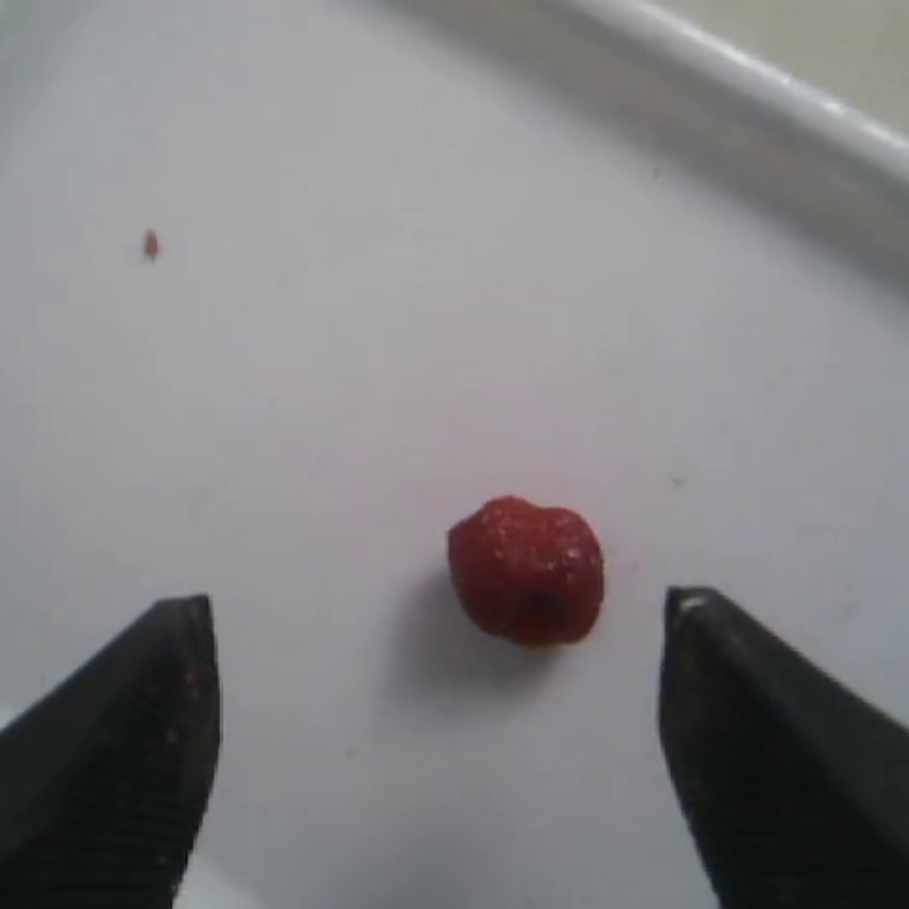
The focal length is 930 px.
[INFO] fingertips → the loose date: 3 centimeters.
